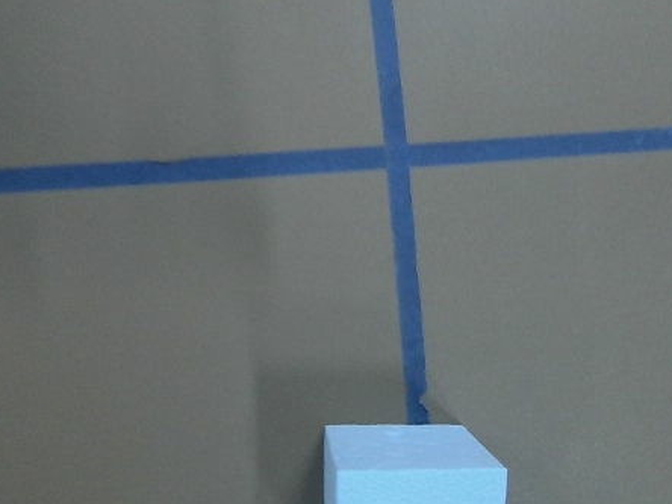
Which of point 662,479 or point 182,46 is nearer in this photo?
point 182,46

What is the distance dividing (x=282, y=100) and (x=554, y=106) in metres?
0.108

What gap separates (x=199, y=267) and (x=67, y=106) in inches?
3.05

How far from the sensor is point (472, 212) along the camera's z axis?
27.7cm

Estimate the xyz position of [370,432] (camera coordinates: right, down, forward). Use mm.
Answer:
(13, 67, 264)

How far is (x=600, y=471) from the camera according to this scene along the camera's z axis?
0.939ft

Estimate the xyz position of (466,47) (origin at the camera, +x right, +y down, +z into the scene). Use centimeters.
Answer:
(5.1, -8.0, 27.3)

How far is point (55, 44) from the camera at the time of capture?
262 millimetres

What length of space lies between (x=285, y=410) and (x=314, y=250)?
6.3 centimetres

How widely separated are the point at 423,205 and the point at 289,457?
0.365 ft

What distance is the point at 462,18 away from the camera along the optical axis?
272 mm

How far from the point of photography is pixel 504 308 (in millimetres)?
280

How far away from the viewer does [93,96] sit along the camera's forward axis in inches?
10.40

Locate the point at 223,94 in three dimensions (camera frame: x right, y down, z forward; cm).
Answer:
(-4.3, -6.0, 26.7)

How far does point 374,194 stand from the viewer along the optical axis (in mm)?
274

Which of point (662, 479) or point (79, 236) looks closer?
point (79, 236)

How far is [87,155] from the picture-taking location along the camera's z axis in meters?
0.266

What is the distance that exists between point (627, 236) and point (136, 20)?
0.210 meters

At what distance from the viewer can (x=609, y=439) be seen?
0.286 metres

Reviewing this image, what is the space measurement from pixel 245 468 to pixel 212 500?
0.057 feet
